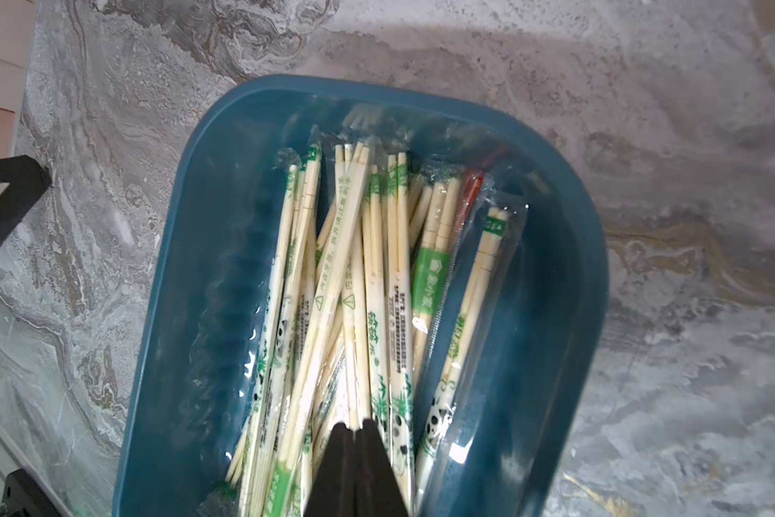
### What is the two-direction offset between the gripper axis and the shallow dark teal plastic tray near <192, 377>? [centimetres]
8.8cm left, then 5.5cm down

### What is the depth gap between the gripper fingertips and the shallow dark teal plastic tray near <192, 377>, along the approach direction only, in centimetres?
7.3cm

